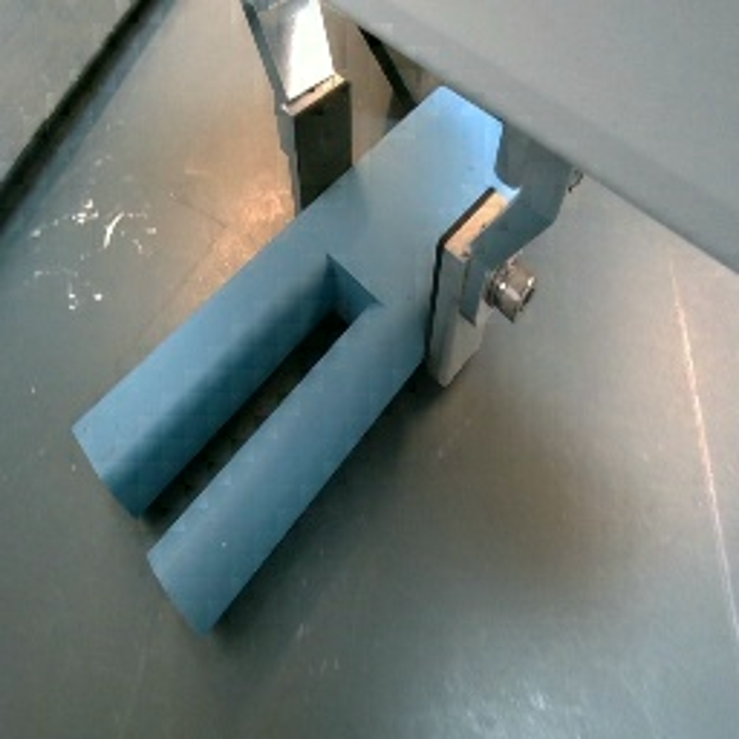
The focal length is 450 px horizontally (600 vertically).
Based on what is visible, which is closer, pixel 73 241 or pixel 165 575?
pixel 165 575

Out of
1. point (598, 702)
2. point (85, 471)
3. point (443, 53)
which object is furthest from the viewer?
point (85, 471)

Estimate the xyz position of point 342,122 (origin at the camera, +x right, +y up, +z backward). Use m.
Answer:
(-0.006, 0.063, -0.153)

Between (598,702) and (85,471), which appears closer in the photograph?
(598,702)

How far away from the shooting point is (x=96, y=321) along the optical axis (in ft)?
0.503

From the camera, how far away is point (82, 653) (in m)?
0.110

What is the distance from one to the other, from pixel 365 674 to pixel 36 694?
78mm

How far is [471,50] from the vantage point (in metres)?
0.072

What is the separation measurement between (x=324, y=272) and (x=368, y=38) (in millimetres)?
85

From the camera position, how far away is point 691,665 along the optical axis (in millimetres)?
107

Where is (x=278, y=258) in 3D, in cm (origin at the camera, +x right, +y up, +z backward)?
(-2.6, 2.7, -14.4)

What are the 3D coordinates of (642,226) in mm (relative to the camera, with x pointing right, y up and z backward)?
(106, 40, -168)

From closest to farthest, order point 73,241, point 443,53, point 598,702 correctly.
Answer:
point 443,53 < point 598,702 < point 73,241

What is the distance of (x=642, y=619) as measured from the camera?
11.1cm

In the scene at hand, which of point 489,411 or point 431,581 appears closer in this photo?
point 431,581

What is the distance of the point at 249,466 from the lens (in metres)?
0.117

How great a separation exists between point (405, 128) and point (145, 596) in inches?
5.64

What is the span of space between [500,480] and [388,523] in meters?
0.033

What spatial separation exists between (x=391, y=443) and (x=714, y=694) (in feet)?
0.291

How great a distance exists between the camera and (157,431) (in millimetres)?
122

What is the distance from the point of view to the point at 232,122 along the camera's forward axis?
0.199m

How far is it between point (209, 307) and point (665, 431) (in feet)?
0.458

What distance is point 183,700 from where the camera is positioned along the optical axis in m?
0.105
